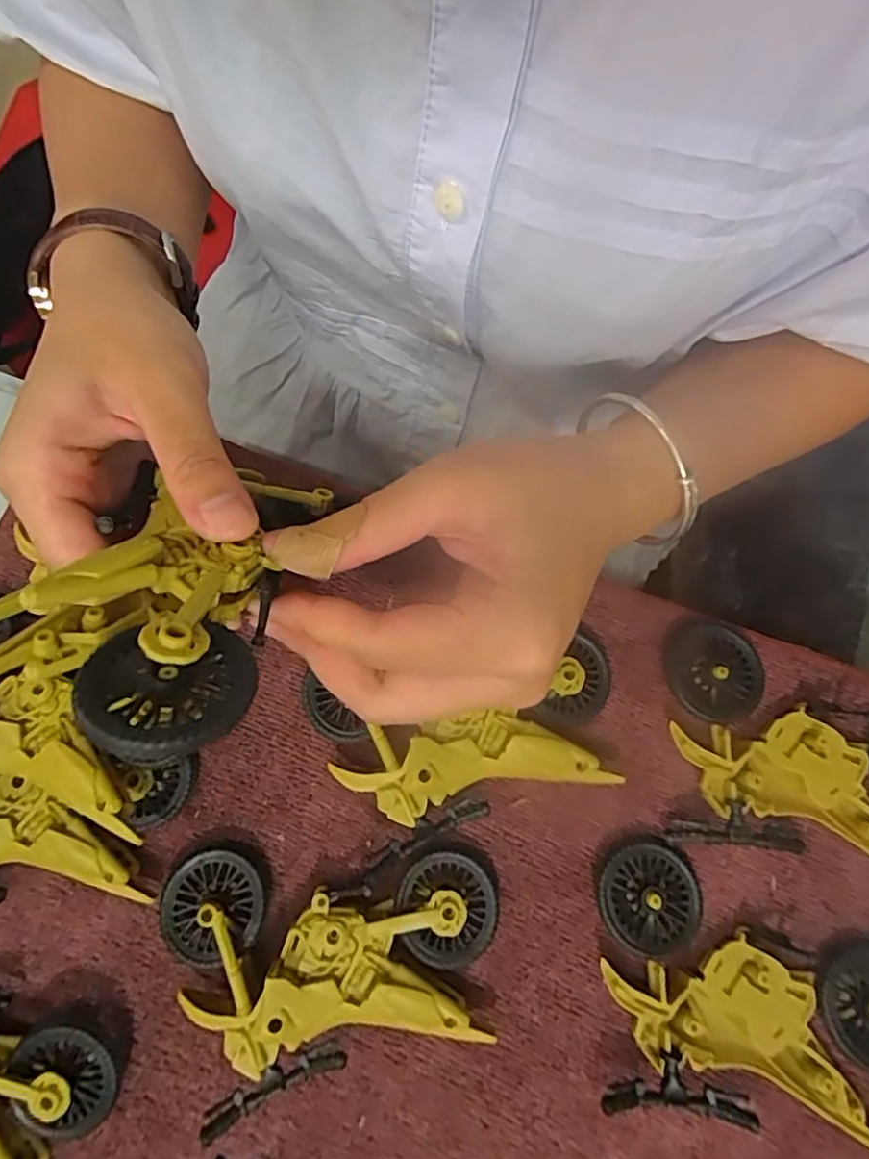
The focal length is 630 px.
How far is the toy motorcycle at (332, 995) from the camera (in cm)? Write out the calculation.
Endpoints: (176, 995), (459, 935)
Physical size: about 10.2 cm
Size in pixels = sqrt((459 - 176)^2 + (995 - 935)^2) = 289 px
Depth = focal length * physical size / size in pixels = 630 * 10.2 / 289 = 22.2 cm
